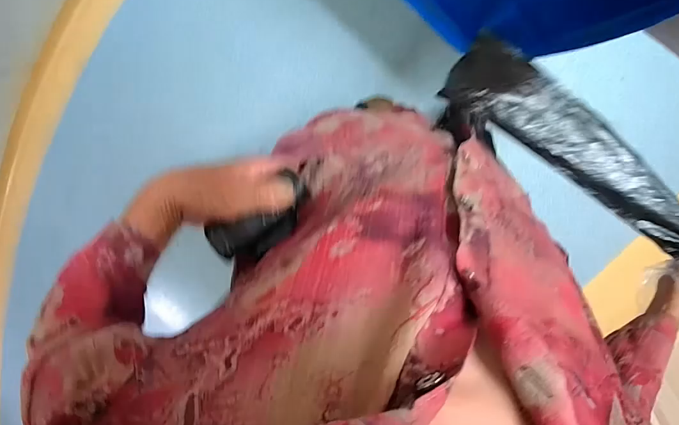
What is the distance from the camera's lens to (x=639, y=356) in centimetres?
32.6

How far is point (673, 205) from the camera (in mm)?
382

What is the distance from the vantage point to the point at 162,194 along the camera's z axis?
0.304 m

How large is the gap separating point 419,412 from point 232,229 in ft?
0.803

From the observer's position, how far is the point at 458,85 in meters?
0.396

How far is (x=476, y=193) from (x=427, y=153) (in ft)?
0.241

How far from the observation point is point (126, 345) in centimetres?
21.7

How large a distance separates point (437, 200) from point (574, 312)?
0.132 meters

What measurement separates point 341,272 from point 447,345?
7.7 cm

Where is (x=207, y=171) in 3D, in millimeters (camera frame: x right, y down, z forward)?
(-108, -34, 308)

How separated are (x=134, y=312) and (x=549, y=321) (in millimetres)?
322

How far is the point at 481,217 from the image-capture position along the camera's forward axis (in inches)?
10.96

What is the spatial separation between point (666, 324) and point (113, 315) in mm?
585

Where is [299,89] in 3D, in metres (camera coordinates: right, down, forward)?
(-0.118, -0.356, 1.106)

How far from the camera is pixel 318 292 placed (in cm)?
21.7

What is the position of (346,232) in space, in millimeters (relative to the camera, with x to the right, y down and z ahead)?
(5, 13, 257)

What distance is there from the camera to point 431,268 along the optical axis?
0.685 feet

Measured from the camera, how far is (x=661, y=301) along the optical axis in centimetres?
36.3
